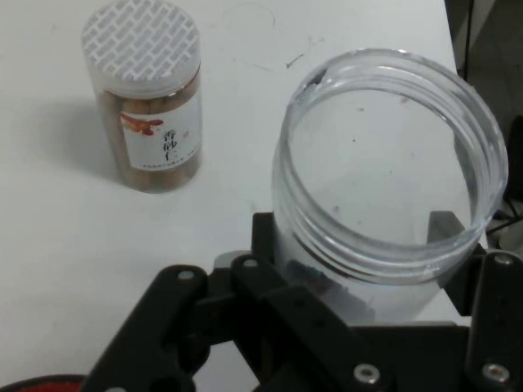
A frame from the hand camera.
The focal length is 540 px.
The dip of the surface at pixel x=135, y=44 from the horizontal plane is 1 deg.
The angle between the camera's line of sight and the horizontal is 60 deg.
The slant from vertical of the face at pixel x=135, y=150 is 1 deg.
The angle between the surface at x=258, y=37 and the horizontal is 0 deg.
